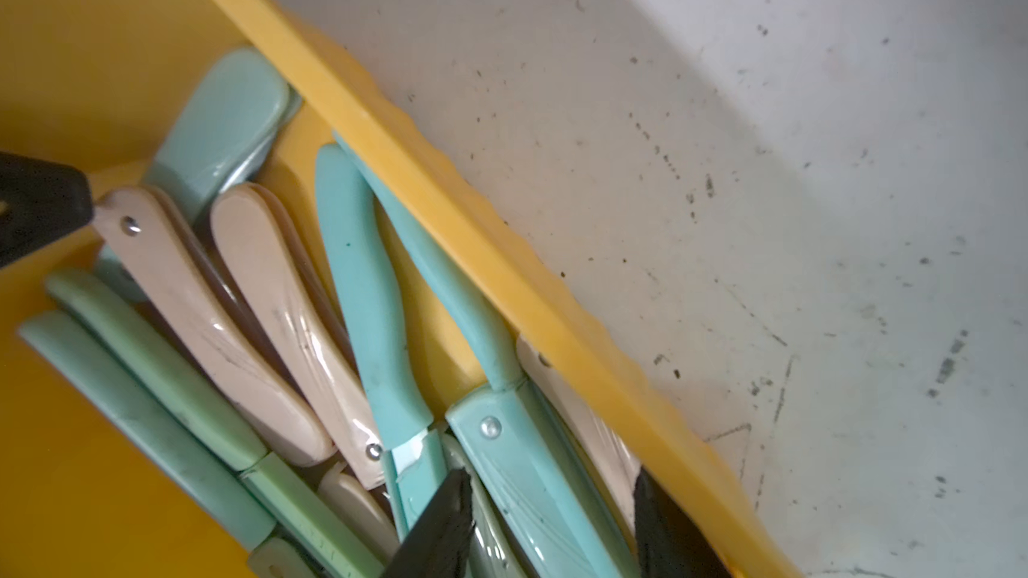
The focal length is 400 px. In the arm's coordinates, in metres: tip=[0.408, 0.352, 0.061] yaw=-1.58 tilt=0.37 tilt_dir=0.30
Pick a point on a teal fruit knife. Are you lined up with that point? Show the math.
Teal fruit knife: at (506, 439)
Going straight down, the gripper lands at: (559, 434)
Offset right in the image ≈ -0.016 m
Offset up in the image ≈ -0.003 m
Image right, in the arm's axes = (cos(yaw), sin(yaw)) = (cos(-1.58), sin(-1.58)) = (-0.009, -1.000)
Image up, in the arm's axes = (-sin(yaw), cos(yaw)) = (1.000, -0.009)
Move = offset right × image right + offset up × image up = -0.016 × (-0.009, -1.000) + (-0.003) × (1.000, -0.009) = (-0.003, 0.016) m
Target = tip + move = (0.408, 0.352) + (-0.003, 0.016) = (0.405, 0.368) m
Length of the move = √((-0.003)² + 0.016²) = 0.016 m
Lined up (within 0.02 m)? 0.016 < 0.02, so yes
